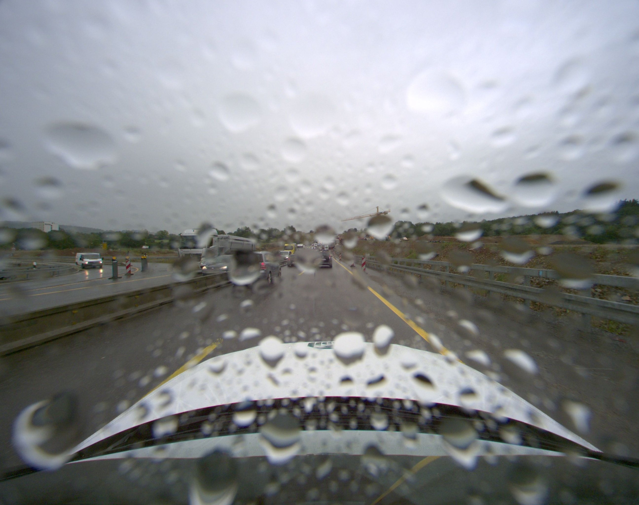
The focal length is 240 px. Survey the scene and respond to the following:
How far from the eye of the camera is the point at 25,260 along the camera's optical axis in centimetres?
4634

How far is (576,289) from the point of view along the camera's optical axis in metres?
8.34

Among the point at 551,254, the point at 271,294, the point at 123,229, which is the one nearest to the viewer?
the point at 271,294

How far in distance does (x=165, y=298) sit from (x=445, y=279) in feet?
32.3

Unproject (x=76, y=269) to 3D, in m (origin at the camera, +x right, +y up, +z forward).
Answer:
(-31.31, -2.25, 30.26)

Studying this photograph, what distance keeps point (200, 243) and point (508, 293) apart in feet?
69.6

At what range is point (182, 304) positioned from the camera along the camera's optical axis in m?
7.23

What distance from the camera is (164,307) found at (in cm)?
710

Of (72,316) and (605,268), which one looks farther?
(605,268)

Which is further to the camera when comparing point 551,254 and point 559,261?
point 551,254

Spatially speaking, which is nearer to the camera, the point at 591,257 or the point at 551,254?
the point at 591,257

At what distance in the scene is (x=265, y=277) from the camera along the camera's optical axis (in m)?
10.7

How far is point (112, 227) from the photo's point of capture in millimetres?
18135

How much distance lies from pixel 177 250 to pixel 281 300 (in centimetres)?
1466

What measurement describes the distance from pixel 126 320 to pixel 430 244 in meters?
31.4

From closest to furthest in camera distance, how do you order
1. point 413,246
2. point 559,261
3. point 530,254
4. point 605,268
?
point 605,268, point 559,261, point 530,254, point 413,246

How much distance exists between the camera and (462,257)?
20.5 m

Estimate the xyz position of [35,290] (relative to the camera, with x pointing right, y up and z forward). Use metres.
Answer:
(-13.35, -1.78, 11.08)

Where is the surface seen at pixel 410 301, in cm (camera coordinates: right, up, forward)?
(264, -153, 730)

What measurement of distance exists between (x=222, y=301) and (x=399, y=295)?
8.60 meters

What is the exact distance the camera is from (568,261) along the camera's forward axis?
38.6 ft

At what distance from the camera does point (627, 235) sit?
10341 millimetres

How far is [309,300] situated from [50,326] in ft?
18.1
